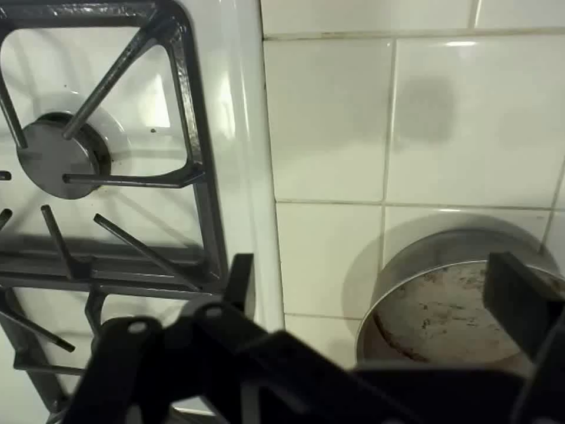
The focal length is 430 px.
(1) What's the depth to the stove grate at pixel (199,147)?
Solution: 30.3 cm.
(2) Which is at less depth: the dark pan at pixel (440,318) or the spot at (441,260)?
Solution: The spot at (441,260).
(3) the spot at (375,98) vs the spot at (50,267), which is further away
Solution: The spot at (50,267).
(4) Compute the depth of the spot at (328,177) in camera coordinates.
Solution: 30.6 cm.
